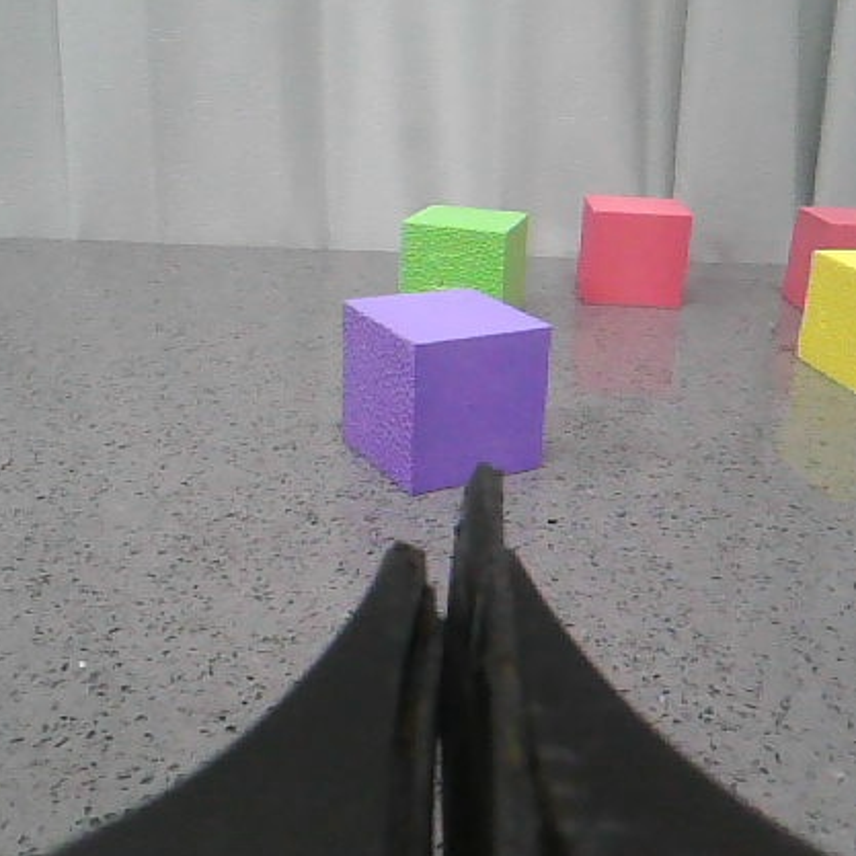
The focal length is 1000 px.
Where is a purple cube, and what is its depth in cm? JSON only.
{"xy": [444, 397], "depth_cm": 36.3}
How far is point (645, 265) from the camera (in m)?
0.630
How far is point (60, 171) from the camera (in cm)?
71.8
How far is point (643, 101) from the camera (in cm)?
73.5
